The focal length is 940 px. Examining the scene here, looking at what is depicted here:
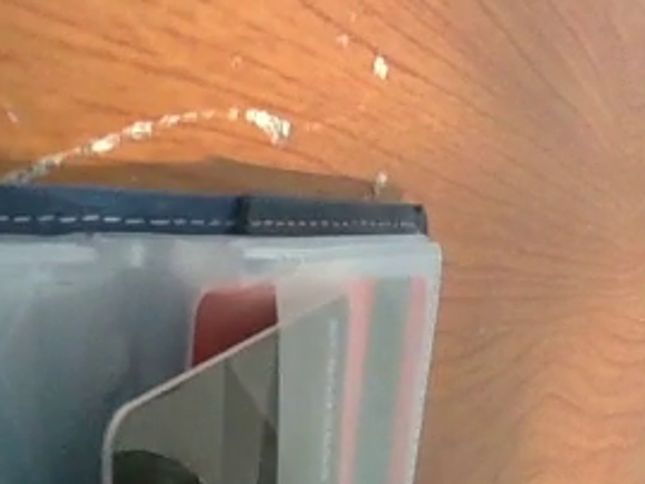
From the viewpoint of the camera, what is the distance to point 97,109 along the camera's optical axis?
3.66 inches

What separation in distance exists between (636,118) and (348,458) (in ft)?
0.793

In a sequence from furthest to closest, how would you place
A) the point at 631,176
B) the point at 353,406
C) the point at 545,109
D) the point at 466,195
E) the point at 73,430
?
the point at 631,176, the point at 545,109, the point at 466,195, the point at 353,406, the point at 73,430

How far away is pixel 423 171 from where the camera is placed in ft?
0.555

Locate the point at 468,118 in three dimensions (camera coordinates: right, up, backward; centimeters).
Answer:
(2.8, 2.3, -18.7)

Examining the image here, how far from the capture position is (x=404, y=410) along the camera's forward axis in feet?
0.490

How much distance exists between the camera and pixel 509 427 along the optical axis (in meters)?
0.231

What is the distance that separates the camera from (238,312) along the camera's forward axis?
0.352 feet

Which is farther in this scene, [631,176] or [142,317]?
[631,176]

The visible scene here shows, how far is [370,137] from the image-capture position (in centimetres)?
14.9

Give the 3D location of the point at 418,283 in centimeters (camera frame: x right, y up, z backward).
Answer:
(1.5, -0.7, -15.1)

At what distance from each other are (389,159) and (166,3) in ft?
0.202

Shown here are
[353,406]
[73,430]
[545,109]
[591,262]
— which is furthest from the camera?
[591,262]

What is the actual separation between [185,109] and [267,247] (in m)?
0.020

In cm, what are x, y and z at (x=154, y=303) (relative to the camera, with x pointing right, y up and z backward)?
(-1.8, -0.6, -9.9)

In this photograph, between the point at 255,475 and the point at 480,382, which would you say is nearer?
the point at 255,475

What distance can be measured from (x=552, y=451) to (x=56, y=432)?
0.213 m

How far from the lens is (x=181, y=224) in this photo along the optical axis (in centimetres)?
10.3

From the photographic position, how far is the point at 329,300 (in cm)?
11.9

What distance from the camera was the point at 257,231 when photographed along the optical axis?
11.6cm

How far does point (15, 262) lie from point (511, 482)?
7.27 inches

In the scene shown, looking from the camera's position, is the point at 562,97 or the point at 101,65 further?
the point at 562,97

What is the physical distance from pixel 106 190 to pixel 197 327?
0.79 inches
